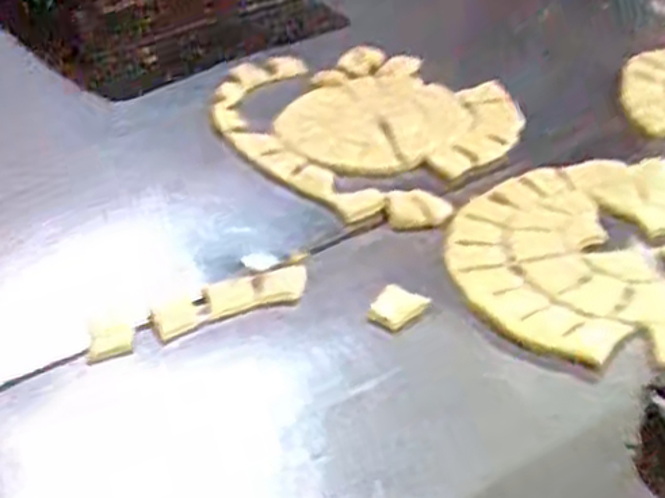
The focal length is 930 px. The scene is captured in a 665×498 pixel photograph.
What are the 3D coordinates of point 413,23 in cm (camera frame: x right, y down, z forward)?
(14.6, -40.6, 167.4)

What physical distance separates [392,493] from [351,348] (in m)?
0.145

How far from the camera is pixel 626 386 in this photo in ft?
2.398

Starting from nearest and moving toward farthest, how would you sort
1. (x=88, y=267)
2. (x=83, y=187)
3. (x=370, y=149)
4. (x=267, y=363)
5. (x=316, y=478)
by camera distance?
1. (x=316, y=478)
2. (x=267, y=363)
3. (x=88, y=267)
4. (x=370, y=149)
5. (x=83, y=187)

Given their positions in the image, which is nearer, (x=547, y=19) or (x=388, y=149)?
(x=388, y=149)

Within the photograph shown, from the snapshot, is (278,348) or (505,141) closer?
(278,348)

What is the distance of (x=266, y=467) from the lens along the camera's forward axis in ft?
2.205

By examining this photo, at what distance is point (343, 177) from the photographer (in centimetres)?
96.5

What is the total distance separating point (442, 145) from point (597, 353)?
1.098ft

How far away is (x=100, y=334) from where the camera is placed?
0.792m

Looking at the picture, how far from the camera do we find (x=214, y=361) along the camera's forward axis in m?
0.762

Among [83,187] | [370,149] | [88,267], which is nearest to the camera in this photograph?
[88,267]

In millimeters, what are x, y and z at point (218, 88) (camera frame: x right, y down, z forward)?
(-136, -192, 1110)

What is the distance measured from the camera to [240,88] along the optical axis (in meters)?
1.096

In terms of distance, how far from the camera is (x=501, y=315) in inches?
31.74

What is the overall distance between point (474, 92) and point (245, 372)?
0.525m

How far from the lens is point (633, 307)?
2.628ft

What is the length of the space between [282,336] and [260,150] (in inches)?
10.56

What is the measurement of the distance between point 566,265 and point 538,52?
3.235ft

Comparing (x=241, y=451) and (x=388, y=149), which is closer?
(x=241, y=451)

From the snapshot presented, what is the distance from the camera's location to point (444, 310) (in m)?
0.804

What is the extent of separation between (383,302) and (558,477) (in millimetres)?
204

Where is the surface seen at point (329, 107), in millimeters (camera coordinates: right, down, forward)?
(-3, -164, 1077)
